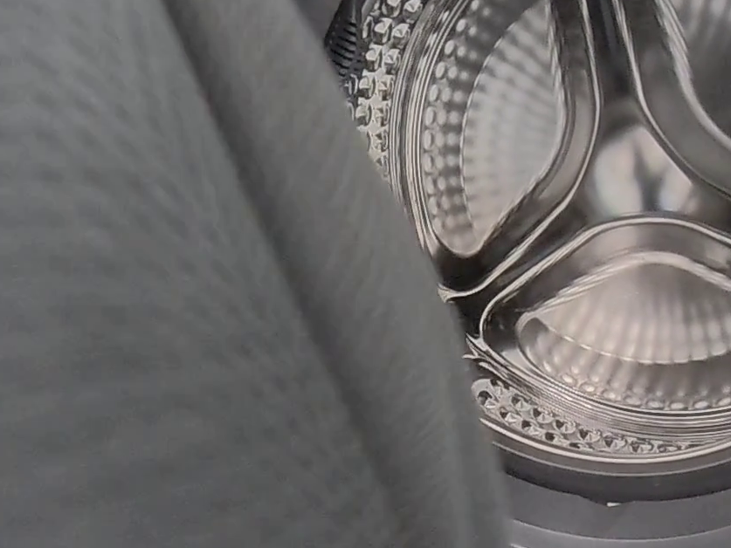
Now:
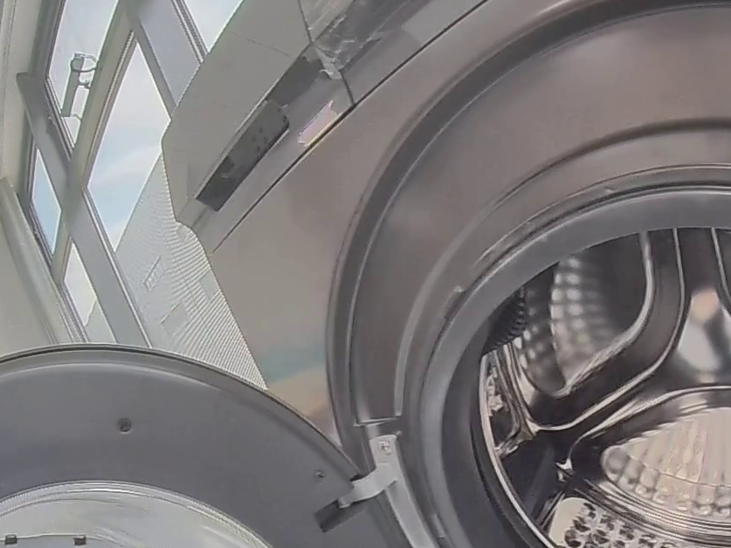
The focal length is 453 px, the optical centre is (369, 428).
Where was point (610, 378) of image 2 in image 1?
[523, 224]
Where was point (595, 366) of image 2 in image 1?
[506, 214]
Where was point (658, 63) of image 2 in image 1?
out of view
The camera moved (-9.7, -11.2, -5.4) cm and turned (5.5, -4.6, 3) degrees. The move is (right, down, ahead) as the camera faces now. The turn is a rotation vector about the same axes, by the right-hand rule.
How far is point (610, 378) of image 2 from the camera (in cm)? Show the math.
Same point in image 1: (523, 224)
Lens distortion: too large to triangulate
Depth ≈ 46.6 cm
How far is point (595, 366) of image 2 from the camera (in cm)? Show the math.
Same point in image 1: (506, 214)
Lens distortion: too large to triangulate
Depth ≈ 47.5 cm
